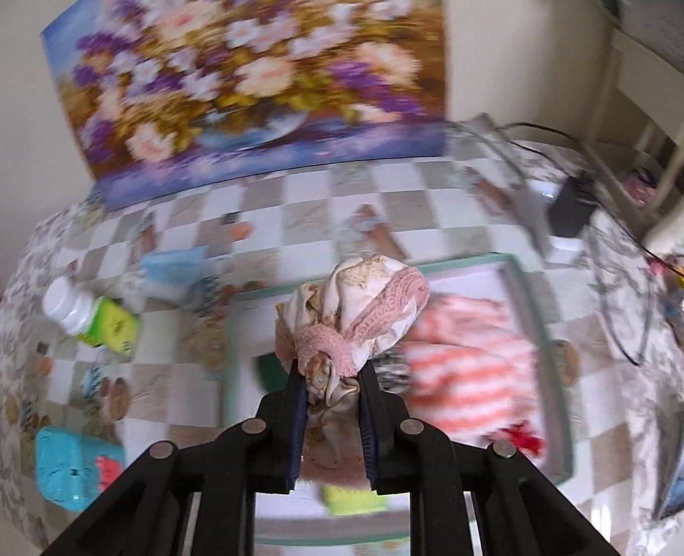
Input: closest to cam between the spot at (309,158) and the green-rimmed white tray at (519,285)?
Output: the green-rimmed white tray at (519,285)
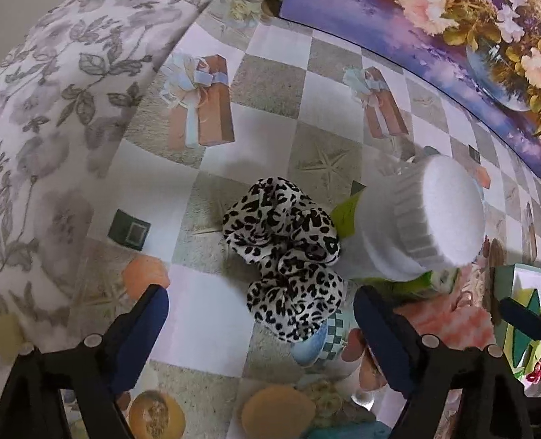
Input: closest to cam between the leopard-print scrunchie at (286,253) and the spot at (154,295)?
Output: the spot at (154,295)
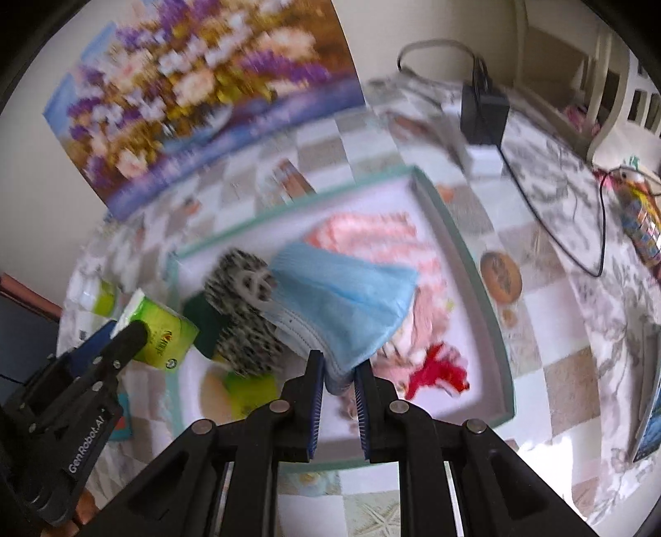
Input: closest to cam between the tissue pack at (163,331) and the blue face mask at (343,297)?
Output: the blue face mask
